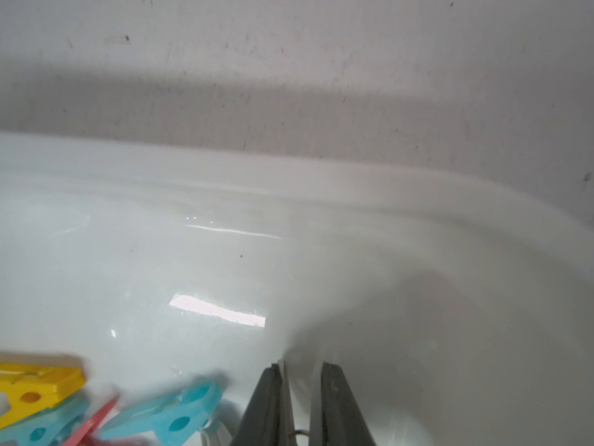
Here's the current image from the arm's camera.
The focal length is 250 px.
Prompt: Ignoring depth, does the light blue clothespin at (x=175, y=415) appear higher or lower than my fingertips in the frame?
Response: Lower.

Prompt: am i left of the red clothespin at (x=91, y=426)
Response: No.

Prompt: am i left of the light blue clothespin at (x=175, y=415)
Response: No.

